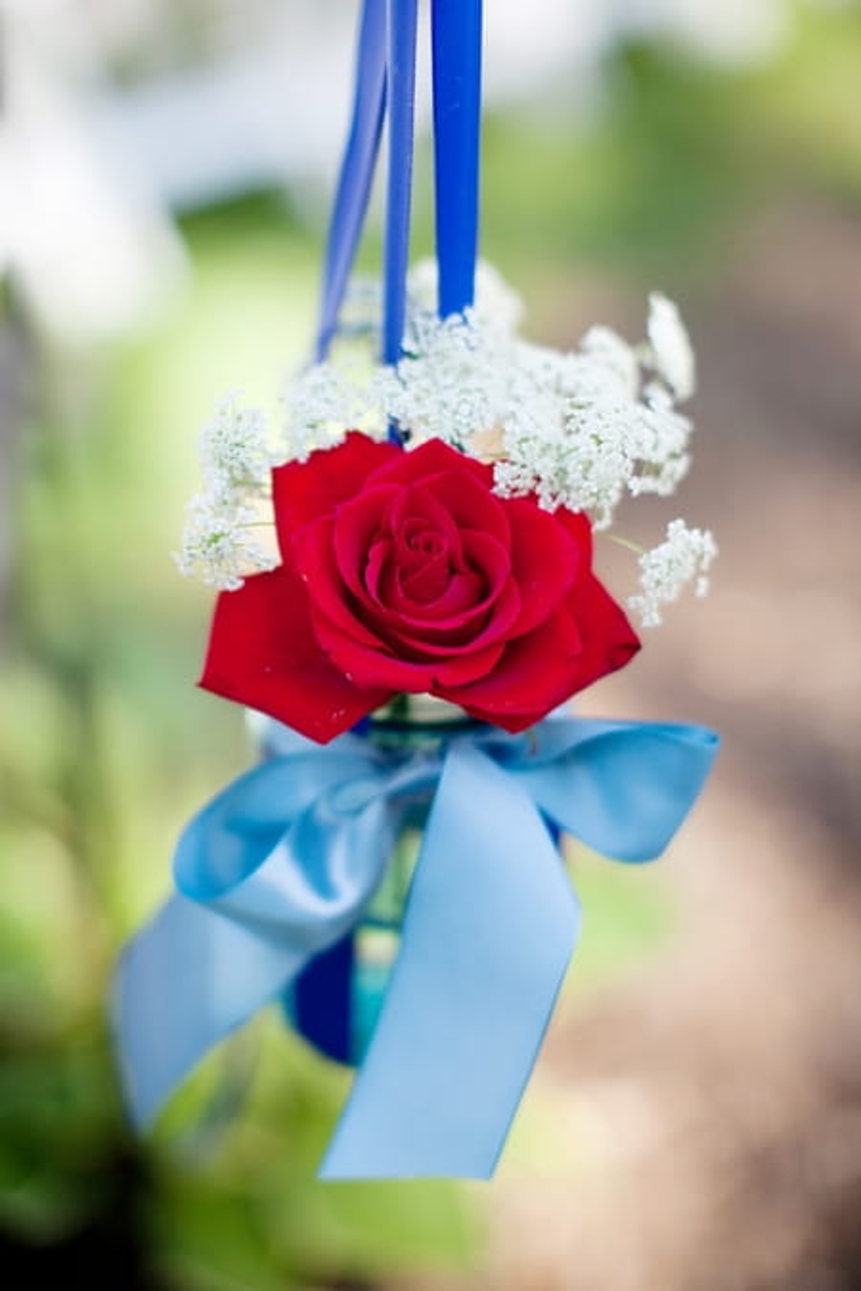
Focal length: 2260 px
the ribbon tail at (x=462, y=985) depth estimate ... 0.465 meters
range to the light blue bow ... 0.464 meters
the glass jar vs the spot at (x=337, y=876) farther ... the glass jar
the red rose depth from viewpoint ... 0.439 meters
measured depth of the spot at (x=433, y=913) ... 0.463 meters
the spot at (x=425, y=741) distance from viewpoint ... 0.494 meters
